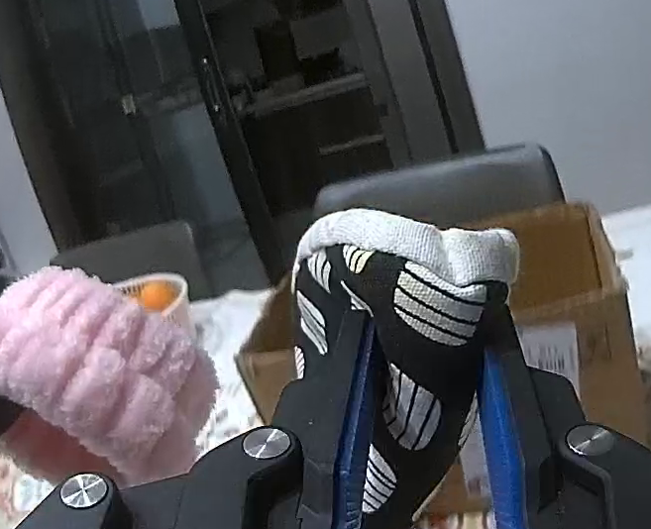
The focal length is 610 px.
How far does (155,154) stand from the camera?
77.86 inches

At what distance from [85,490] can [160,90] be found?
1.963m

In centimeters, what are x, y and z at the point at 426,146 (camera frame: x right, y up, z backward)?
(29.2, 34.3, -173.7)

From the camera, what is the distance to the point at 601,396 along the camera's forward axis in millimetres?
312

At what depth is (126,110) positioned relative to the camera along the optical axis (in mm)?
1937

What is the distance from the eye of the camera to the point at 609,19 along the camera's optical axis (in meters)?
1.295

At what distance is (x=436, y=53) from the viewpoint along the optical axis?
4.859 ft

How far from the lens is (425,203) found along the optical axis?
84.0cm

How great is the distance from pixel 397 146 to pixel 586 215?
58.50 inches

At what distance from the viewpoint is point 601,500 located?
0.069m

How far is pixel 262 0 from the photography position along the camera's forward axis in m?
3.707

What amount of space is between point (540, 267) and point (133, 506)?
1.324 feet

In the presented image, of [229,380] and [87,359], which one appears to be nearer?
[87,359]

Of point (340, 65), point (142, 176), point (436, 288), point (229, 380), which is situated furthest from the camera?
point (340, 65)

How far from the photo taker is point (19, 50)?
1.950 metres

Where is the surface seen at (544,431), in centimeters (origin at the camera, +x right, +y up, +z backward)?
(3.0, -2.4, -8.0)

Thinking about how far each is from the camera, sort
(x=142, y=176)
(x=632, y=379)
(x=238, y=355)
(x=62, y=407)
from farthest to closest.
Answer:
(x=142, y=176), (x=238, y=355), (x=632, y=379), (x=62, y=407)

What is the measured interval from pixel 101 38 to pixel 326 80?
199.3 cm

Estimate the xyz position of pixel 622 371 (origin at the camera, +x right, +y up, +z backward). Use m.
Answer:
(0.159, -0.064, -0.303)

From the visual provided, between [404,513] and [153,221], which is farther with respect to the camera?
[153,221]

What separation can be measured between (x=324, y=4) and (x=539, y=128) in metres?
2.656

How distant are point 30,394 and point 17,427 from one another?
0.033 metres
